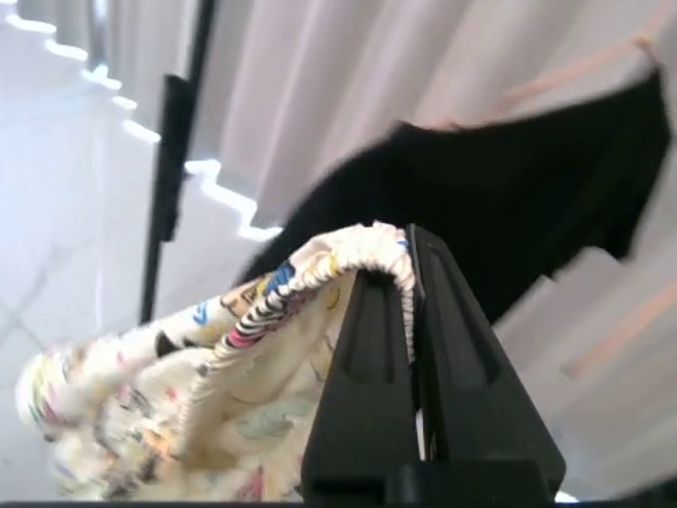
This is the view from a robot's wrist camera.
Operator: Tell me the distance between the camera and pixel [258, 178].
Robot: About 1.41 m.
Operator: Depth check: which is nearer the camera, pixel [76, 328] or pixel [208, 138]?
Robot: Pixel [76, 328].
Operator: From this vantage point, how far off is pixel [168, 38]?
Robot: About 1.36 m.
